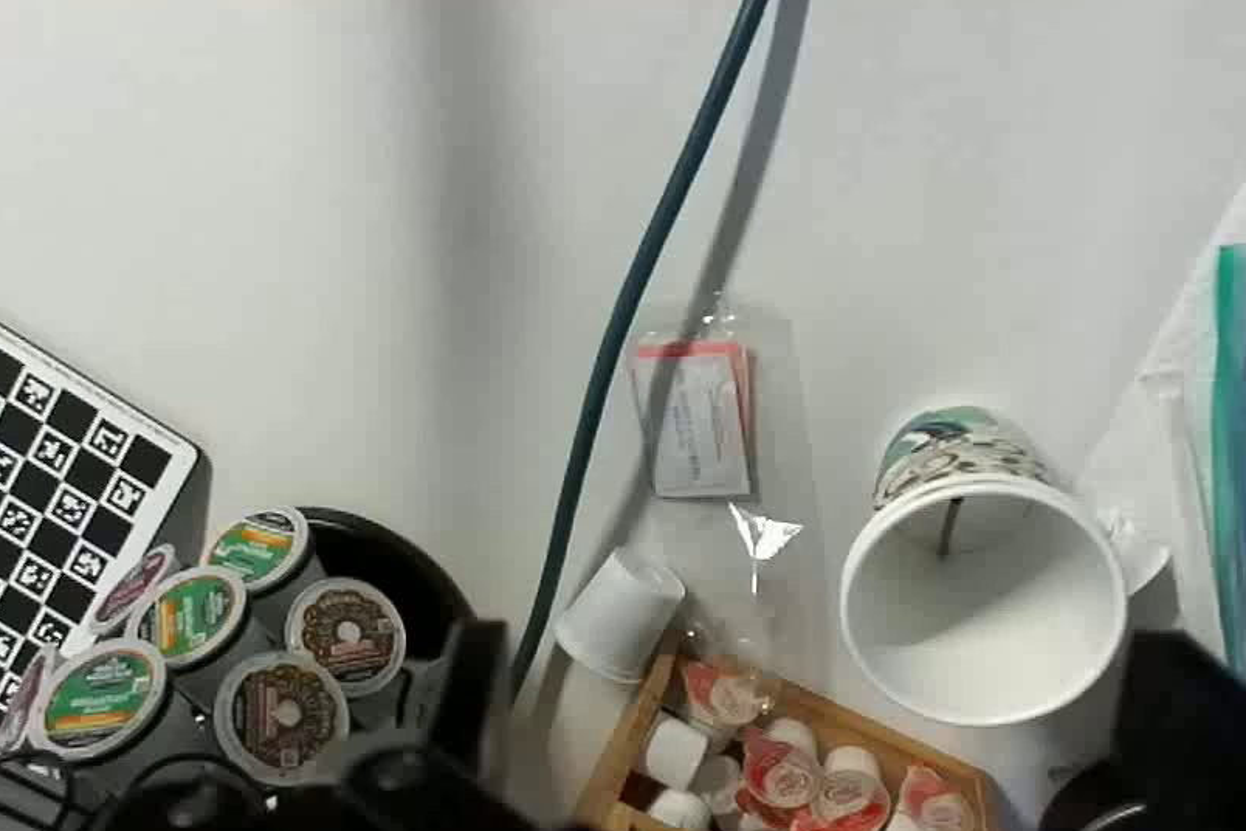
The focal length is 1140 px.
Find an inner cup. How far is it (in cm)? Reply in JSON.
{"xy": [984, 625], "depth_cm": 41.8}
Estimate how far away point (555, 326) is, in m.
0.48
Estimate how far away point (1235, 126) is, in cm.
39.5
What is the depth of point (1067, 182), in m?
0.41
